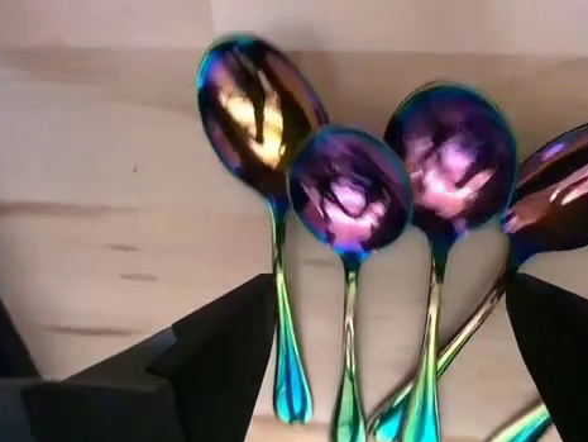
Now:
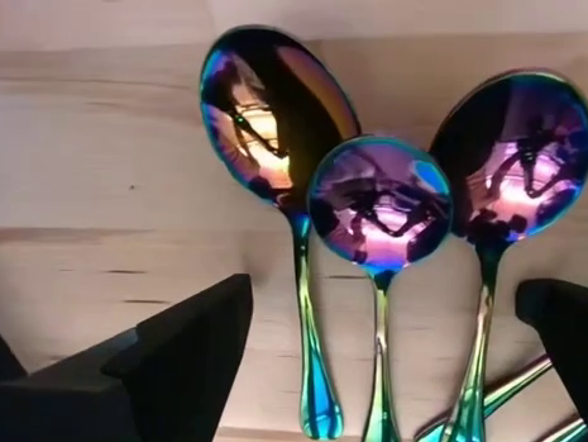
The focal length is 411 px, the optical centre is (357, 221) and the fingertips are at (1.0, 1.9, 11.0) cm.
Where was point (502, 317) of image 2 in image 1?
[446, 303]
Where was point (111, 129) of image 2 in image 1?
[119, 118]
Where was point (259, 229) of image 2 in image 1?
[242, 210]
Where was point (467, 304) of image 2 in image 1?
[418, 293]
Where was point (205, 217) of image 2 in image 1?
[196, 197]
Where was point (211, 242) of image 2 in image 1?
[200, 221]
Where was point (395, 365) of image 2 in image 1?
[361, 351]
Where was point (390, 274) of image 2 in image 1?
[358, 260]
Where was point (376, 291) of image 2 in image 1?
[345, 276]
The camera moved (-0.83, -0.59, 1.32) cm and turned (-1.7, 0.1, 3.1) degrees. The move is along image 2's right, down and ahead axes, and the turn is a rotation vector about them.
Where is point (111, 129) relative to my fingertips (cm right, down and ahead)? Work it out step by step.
Match in image 1: (119, 118)
Lens distortion: small
Without the rotation = (119, 118) rotated by (1.7, -0.1, -3.1) degrees = (111, 118)
Shift in y = 118 - 129 = -11 px
Pixels from centre = 118 - 221 = -103 px
Depth = (focal length × move down - pixels from centre × move ahead) / shift = (411 × (-0.59) - (-103) × 1.32) / (-11) = (-242.49 - (-135.96)) / (-11) = -106.53 / (-11) = 9.7 cm
Right of the camera = (x - centre x) × depth / focal length = (111 - 357) × 9.7 / 411 = -5.8 cm
Down from the camera = (y - centre y) × depth / focal length = (129 - 221) × 9.7 / 411 = -2.2 cm
Offset = (right, down, depth) - fingertips = (-5.8, -2.2, 9.7) - (1.0, 1.9, 11.0) = (-6.8, -4.1, -1.3) cm
Is that point where the fingertips would close? no
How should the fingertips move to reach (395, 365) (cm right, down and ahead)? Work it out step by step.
Match in image 1: (361, 351)
Lens distortion: small
Without the rotation = (361, 351) rotated by (1.7, -0.1, -3.1) degrees = (367, 337)
Shift in x = 367 - 395 = -28 px
Pixels from centre = 367 - 357 = 10 px
Depth = (focal length × move right - pixels from centre × move ahead) / shift = (411 × (-0.83) - 10 × 1.32) / (-28) = (-341.13 - 13.2) / (-28) = -354.33 / (-28) = 12.7 cm
Right of the camera = (x - centre x) × depth / focal length = (395 - 357) × 12.7 / 411 = 1.2 cm
Down from the camera = (y - centre y) × depth / focal length = (365 - 221) × 12.7 / 411 = 4.4 cm
Offset = (right, down, depth) - fingertips = (1.2, 4.4, 12.7) - (1.0, 1.9, 11.0) = (0.2, 2.5, 1.7) cm
Is that point where the fingertips would close? no
